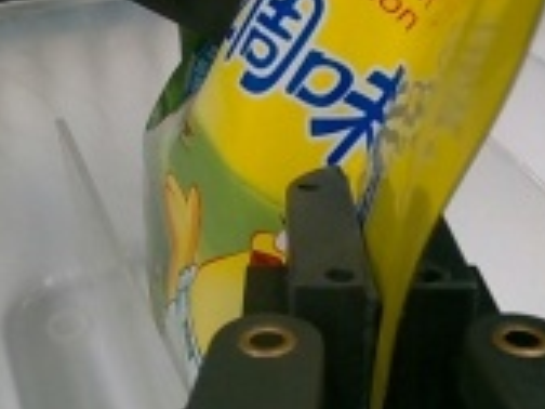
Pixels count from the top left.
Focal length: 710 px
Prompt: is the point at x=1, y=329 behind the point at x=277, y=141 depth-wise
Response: Yes

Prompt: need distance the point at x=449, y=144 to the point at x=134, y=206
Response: 0.163 meters

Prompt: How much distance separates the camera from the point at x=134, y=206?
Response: 0.218 meters

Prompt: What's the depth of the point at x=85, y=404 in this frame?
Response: 0.196 meters

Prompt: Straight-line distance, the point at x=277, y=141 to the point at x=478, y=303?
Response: 0.034 meters

